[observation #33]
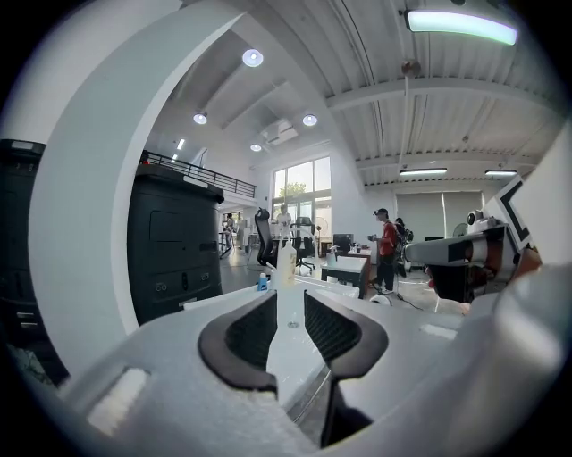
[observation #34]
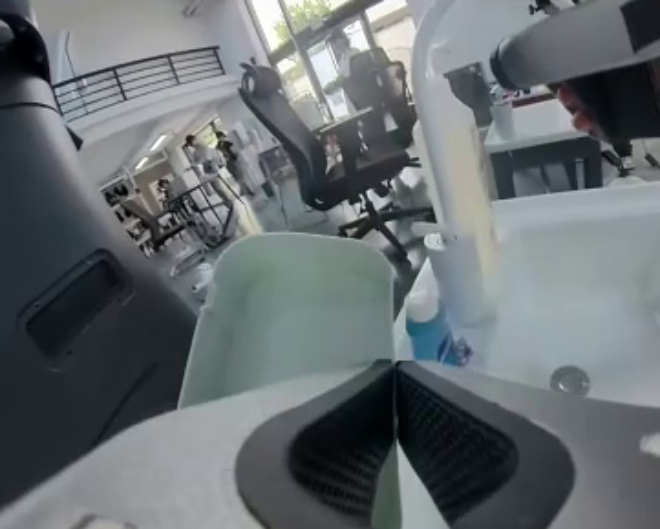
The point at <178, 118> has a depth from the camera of 16.2ft.
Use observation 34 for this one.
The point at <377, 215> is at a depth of 4.9ft.
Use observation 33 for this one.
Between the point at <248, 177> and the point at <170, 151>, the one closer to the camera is the point at <170, 151>.
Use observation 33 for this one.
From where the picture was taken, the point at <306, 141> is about 16.3ft away.
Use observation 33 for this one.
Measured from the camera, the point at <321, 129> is 14.7ft away.
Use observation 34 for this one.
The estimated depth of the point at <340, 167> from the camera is 4.4ft.
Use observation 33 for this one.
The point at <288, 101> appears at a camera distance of 11.1ft.
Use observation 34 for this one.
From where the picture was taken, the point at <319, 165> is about 4.4ft away.
